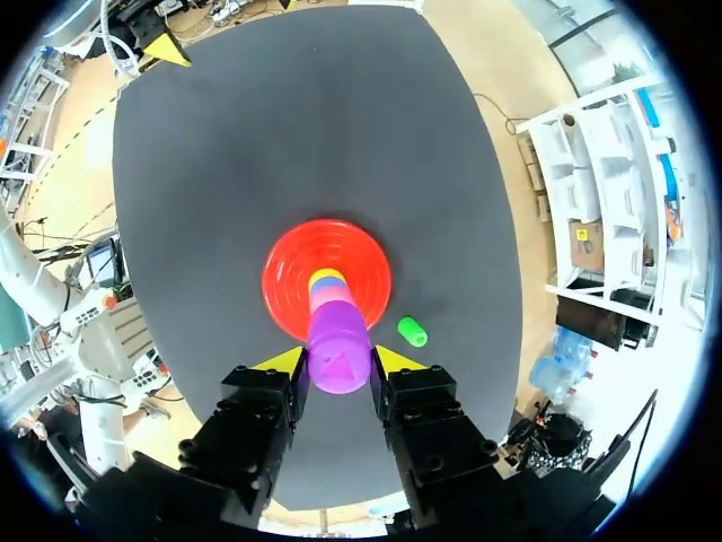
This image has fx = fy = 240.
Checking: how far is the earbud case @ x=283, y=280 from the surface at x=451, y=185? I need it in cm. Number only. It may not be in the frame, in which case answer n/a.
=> n/a
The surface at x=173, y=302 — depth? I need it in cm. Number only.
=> 29.6
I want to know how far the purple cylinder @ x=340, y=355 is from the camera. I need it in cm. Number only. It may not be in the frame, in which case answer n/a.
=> 9.9
